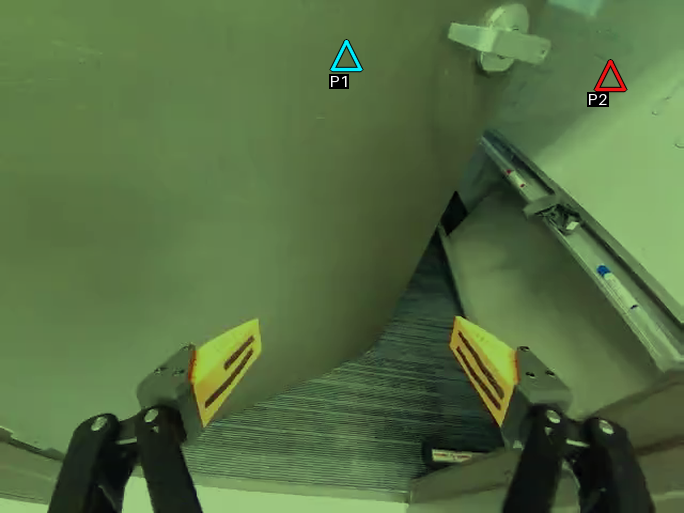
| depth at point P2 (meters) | 0.66 |
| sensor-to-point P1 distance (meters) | 0.30 |
